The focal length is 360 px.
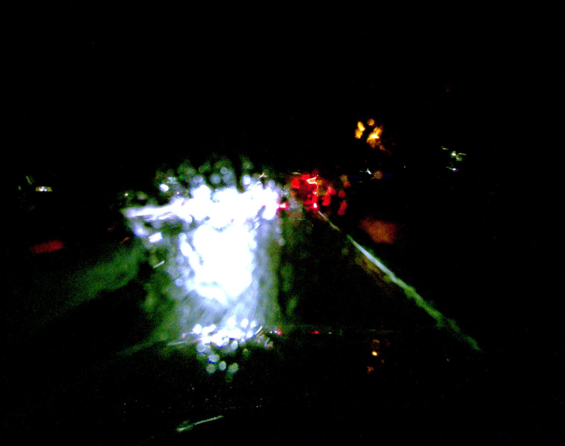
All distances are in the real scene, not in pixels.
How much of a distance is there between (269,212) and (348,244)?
4610 millimetres

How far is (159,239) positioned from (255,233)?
7213 mm

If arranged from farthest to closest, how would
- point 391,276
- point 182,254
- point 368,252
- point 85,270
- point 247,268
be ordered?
point 182,254 > point 368,252 > point 247,268 > point 391,276 > point 85,270

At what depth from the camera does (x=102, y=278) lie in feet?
14.2

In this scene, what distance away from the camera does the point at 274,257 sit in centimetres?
824

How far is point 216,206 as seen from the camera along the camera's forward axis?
17.9 metres

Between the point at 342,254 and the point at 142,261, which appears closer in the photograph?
the point at 142,261

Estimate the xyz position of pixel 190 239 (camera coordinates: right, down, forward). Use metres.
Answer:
(-2.96, 0.50, 11.77)

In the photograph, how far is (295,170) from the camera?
13725mm

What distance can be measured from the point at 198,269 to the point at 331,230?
24.2 feet

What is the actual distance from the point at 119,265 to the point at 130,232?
57cm

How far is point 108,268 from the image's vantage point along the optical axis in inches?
176

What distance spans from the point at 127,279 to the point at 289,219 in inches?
367

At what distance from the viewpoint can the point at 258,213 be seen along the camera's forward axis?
13871mm

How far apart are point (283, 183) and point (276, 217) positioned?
132cm

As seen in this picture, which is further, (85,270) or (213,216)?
(213,216)

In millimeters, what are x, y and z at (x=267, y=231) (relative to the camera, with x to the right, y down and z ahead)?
(-554, 319, 13524)

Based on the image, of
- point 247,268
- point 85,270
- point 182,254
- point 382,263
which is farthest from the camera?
point 182,254

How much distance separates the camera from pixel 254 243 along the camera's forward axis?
1047 centimetres

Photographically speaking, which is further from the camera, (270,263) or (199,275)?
(270,263)

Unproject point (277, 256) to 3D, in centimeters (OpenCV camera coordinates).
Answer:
(-11, 75, 846)

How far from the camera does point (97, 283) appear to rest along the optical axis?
4254 millimetres

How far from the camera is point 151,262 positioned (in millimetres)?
5624
